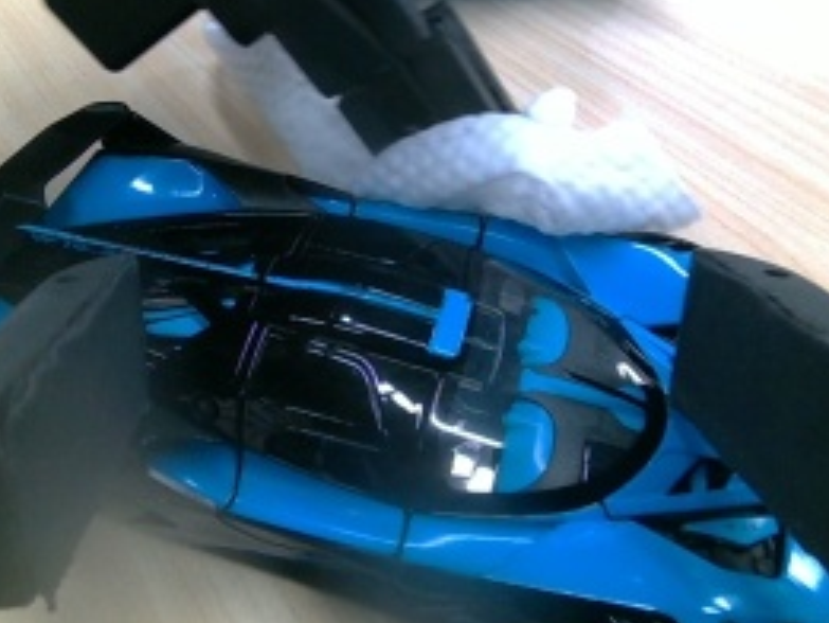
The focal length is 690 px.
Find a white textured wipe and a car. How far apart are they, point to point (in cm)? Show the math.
White textured wipe: at (522, 166), depth ≈ 11.3 cm
Car: at (411, 427), depth ≈ 9.4 cm
Offset across the image ≈ 4.3 cm
Depth offset = 11.3 - 9.4 = 1.9 cm
Total distance = sqrt(offset across the image^2 + depth offset^2) = sqrt(4.3^2 + 1.9^2) = 4.7 cm
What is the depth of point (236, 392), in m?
0.098
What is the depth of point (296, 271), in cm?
10.8
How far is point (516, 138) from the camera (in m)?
0.115
